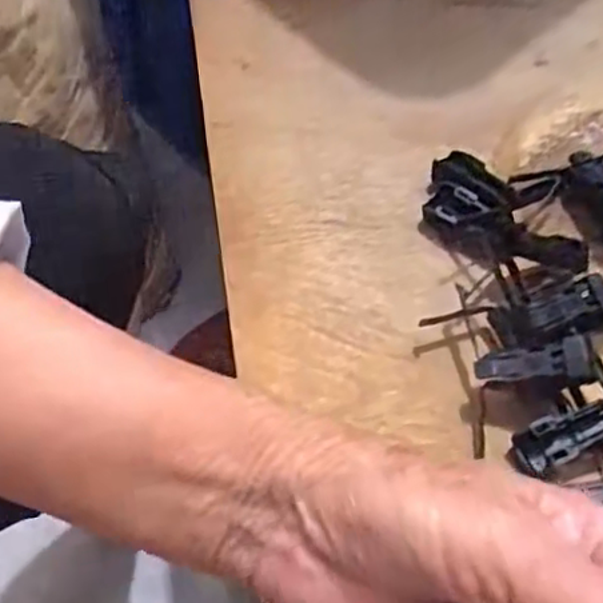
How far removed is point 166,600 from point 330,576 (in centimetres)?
46.4

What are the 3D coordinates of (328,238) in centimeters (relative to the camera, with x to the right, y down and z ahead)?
(1.3, -3.2, 41.4)

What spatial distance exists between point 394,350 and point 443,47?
0.620ft

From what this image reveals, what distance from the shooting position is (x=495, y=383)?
362 millimetres

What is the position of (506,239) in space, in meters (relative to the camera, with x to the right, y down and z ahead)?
(0.099, -0.030, 0.405)

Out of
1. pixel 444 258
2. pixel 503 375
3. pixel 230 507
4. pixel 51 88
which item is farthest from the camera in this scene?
pixel 51 88

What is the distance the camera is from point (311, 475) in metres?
0.22

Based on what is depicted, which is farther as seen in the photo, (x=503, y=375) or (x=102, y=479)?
(x=503, y=375)

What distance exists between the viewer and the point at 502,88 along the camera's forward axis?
465 millimetres

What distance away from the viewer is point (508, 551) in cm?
19.2

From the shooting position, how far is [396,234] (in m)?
0.42

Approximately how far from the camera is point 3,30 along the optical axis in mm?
517

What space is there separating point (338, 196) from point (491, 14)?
0.16 m

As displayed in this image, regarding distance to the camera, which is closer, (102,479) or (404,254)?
(102,479)

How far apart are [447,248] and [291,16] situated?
17.1cm

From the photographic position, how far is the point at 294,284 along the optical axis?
39.8 cm

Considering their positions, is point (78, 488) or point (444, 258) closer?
point (78, 488)

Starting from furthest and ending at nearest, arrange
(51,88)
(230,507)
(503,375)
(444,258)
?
1. (51,88)
2. (444,258)
3. (503,375)
4. (230,507)

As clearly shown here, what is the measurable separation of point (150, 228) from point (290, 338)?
101 millimetres

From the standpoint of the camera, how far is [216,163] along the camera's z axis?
1.394 feet

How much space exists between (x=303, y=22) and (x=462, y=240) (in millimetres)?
165

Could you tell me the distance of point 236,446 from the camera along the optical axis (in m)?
0.23

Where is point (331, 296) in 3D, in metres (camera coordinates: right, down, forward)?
(0.014, -0.002, 0.398)
